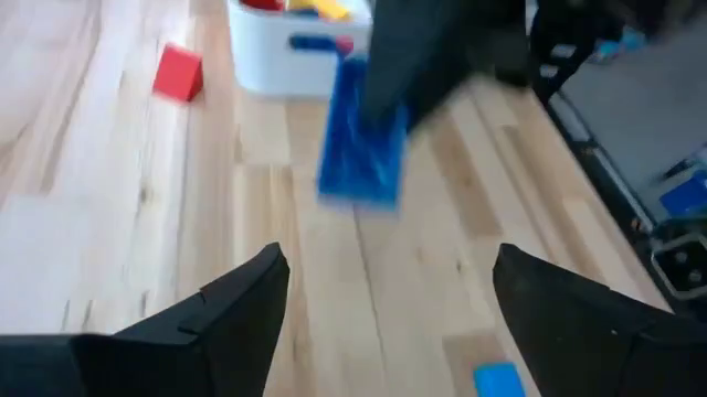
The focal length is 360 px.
1. To slide the red block at (180, 73) until it touches the smooth blue block at (497, 379), which way, right or left, must the red block at (180, 73) be pushed as seen in the image?
a. right
b. left
a. right
2. Would a small pan to the right move the smooth blue block at (497, 379) closer to the edge of the picture?
a. no
b. yes
a. no
